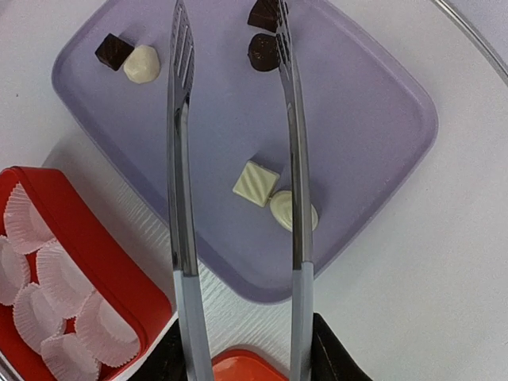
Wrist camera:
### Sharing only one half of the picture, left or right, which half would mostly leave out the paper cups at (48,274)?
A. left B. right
B. right

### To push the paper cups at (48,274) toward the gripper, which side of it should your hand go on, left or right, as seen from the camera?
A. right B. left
B. left

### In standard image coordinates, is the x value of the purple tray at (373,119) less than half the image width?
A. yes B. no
B. no

